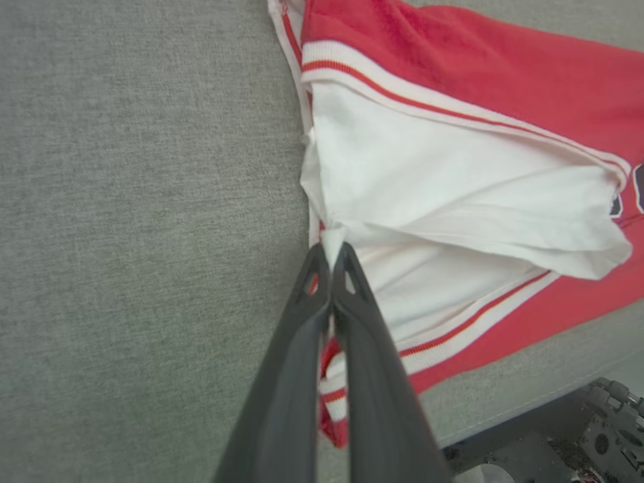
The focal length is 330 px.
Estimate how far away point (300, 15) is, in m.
0.15
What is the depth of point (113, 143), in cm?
12.7
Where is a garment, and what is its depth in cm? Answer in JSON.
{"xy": [580, 133], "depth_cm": 18.6}
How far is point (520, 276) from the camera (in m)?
0.16
